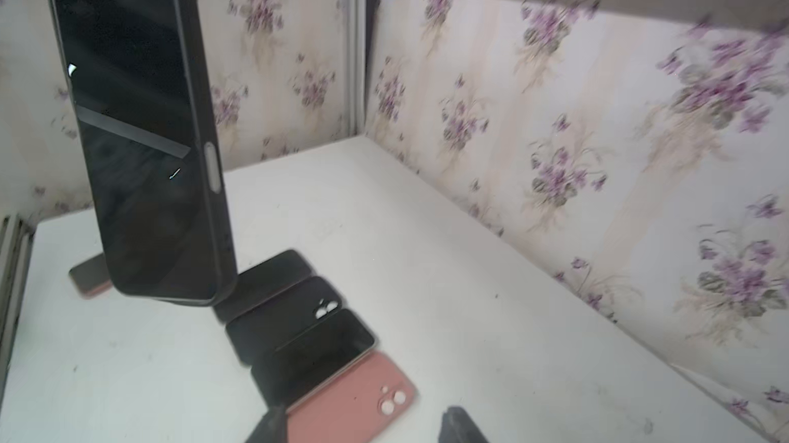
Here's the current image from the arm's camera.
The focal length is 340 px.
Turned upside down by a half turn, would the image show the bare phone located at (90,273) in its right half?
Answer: yes
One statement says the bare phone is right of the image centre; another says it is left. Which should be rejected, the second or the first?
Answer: the first
